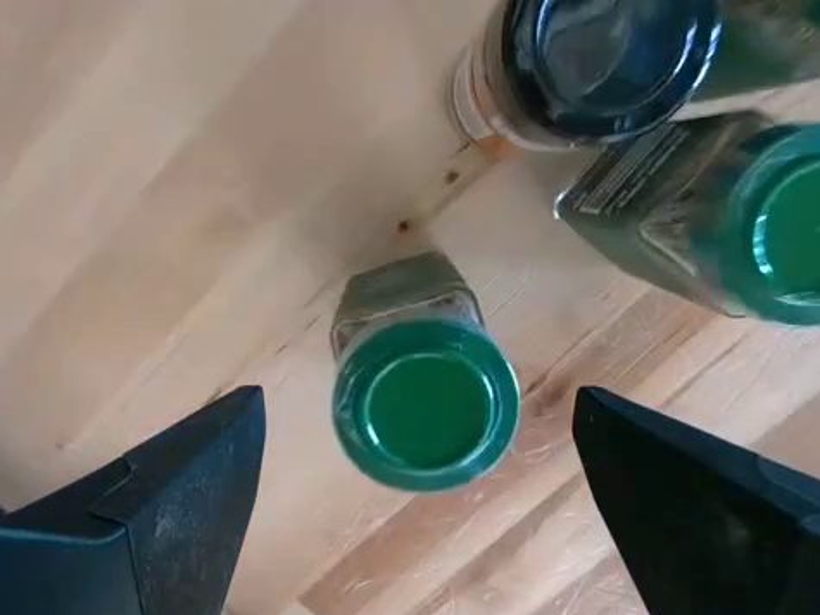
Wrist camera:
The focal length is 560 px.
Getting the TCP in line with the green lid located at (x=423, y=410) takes 3 millimetres right and 13 millimetres down.
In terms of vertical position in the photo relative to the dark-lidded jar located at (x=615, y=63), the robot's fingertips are further down.
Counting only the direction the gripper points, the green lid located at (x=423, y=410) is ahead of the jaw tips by 21 millimetres.
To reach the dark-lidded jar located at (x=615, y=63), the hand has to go right.
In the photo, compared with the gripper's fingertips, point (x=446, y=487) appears lower.
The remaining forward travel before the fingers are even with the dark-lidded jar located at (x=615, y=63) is 31 millimetres.
